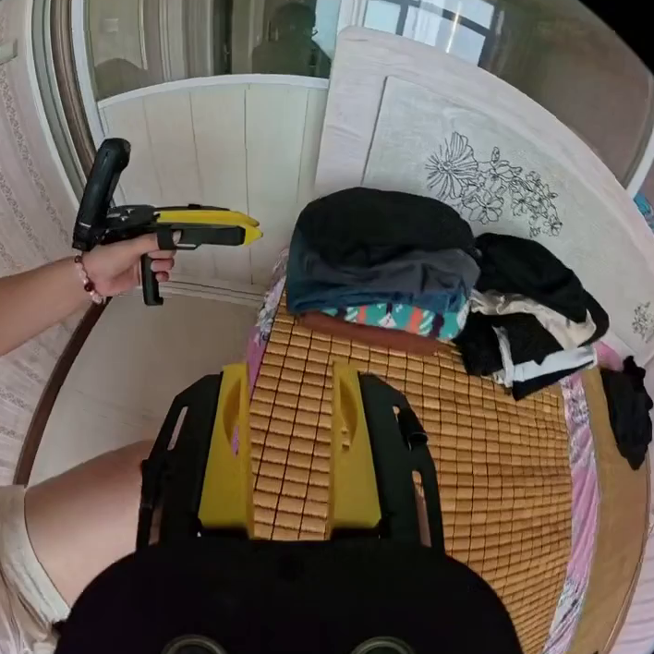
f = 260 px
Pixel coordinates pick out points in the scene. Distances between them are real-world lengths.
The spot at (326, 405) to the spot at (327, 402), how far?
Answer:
About 6 millimeters apart.
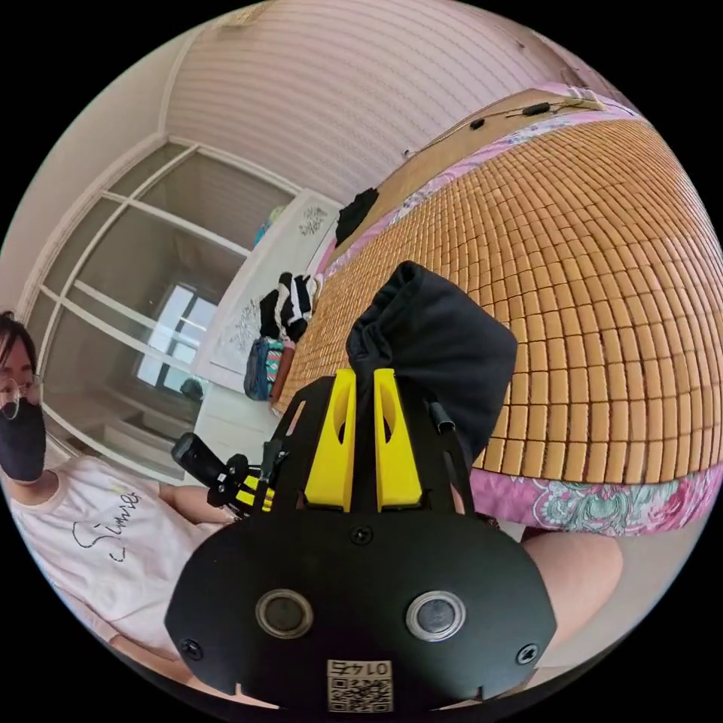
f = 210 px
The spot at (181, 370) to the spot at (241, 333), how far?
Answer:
About 471 millimeters apart.
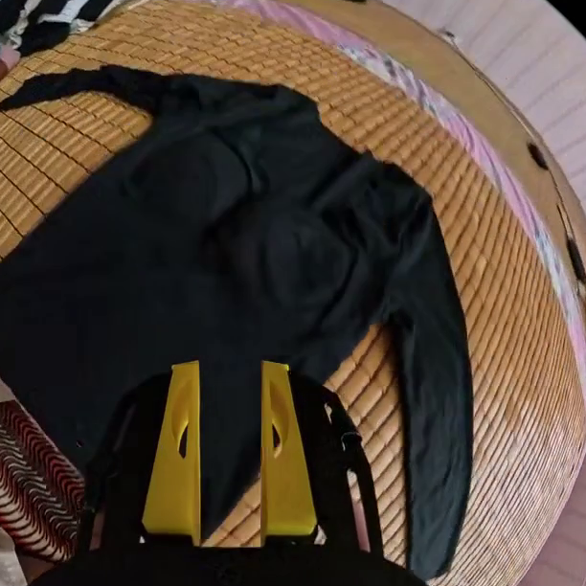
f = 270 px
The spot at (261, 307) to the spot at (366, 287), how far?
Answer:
About 124 millimeters apart.
